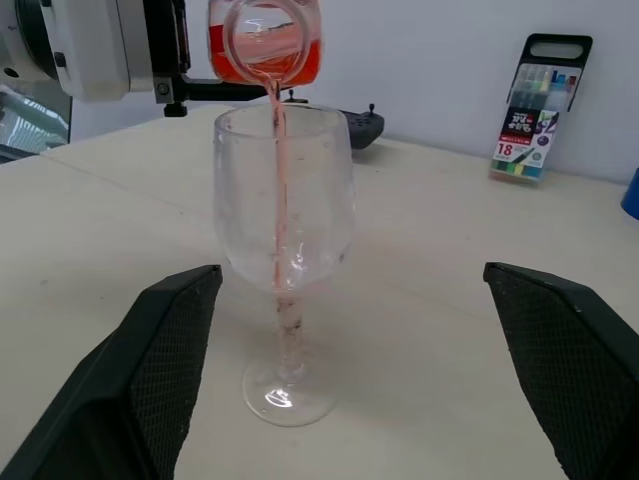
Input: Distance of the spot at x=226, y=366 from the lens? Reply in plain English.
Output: It's roughly 10.6 in from the lens.
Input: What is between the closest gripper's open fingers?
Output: Nothing is held
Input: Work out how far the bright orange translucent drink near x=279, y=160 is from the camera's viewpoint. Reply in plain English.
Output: 6.8 in or so.
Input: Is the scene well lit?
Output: Yes, fairly evenly lit
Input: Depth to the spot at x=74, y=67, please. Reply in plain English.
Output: Maybe 6.4 in.
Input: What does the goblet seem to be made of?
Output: It seems to be made of clear glass or plastic.
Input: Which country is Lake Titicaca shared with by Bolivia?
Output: Bolivia shares Lake Titicaca with Peru.
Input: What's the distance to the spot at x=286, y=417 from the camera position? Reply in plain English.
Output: Looks like 9.3 in.
